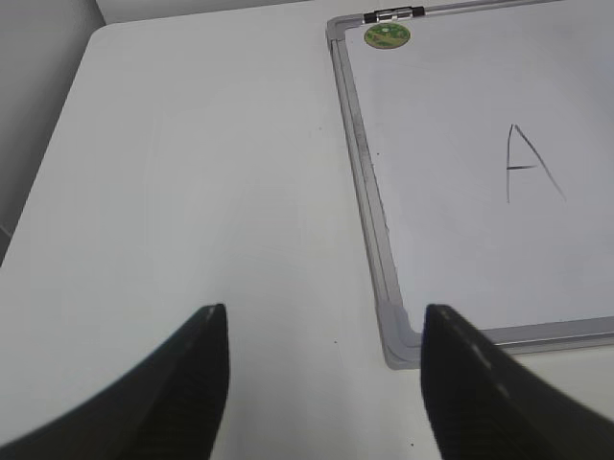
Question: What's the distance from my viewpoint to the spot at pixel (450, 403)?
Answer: Close to 9.7 centimetres.

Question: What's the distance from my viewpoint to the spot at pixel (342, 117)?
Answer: Close to 50.2 centimetres.

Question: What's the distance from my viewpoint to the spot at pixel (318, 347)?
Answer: Close to 35.0 centimetres.

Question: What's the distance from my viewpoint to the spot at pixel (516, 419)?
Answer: Close to 7.1 centimetres.

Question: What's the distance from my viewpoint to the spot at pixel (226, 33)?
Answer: Close to 62.6 centimetres.

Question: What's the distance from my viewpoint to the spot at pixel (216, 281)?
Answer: Close to 39.2 centimetres.

